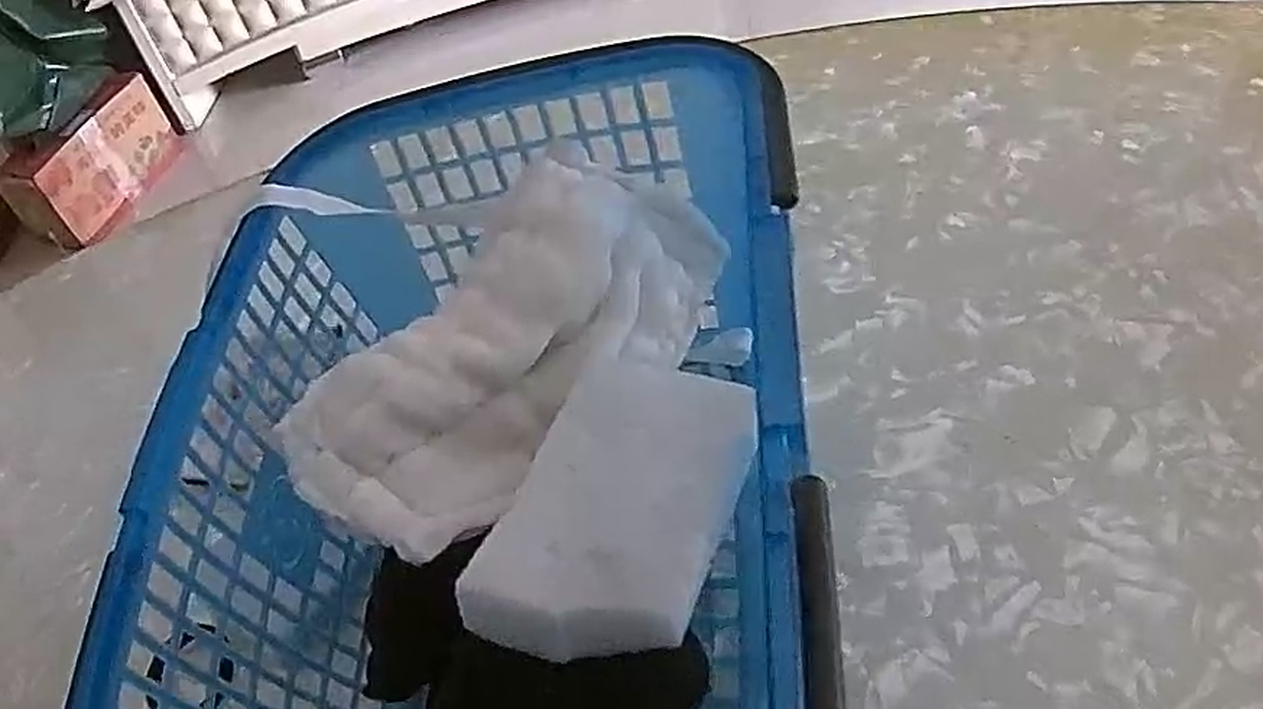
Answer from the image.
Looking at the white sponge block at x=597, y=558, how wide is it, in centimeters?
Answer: about 5.3 centimeters
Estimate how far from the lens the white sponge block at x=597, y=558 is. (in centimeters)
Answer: about 21.2 centimeters
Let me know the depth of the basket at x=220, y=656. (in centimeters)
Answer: about 20.9 centimeters
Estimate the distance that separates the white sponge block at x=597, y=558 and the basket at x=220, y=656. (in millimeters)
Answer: about 114 millimeters
